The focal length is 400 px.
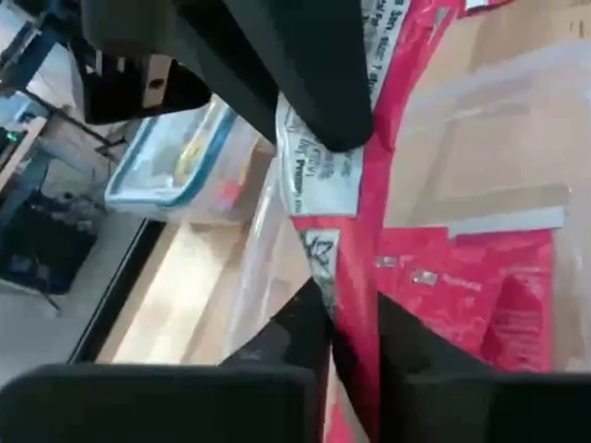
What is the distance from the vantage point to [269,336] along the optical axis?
67 mm

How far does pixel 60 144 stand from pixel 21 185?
0.490m

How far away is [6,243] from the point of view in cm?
259.4

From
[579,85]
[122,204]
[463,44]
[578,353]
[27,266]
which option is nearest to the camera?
[578,353]

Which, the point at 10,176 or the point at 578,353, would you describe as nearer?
the point at 578,353

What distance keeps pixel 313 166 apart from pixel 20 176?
3316 mm

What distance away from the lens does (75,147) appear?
3.175 m

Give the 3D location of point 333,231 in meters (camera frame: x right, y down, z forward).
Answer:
(0.007, 0.002, 0.079)

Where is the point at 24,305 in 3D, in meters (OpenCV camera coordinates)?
(-2.061, 0.640, 3.000)

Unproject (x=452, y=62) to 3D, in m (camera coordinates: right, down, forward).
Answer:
(0.124, -0.126, 0.313)

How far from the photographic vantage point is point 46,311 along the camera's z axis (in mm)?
2748

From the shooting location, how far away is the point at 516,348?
0.184 metres

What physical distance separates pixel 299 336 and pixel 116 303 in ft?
1.442

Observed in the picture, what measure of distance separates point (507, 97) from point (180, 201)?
0.250m

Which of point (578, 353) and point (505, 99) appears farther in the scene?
point (505, 99)

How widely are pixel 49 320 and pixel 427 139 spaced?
3.018m

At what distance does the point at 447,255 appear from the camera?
212 millimetres

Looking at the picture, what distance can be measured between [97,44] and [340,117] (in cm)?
9.2

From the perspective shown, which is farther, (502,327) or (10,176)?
(10,176)

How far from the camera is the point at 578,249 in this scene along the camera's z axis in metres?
0.195

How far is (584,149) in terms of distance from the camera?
0.216 m

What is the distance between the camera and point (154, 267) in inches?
17.89

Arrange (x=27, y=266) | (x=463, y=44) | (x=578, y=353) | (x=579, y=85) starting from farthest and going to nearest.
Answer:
(x=27, y=266)
(x=463, y=44)
(x=579, y=85)
(x=578, y=353)
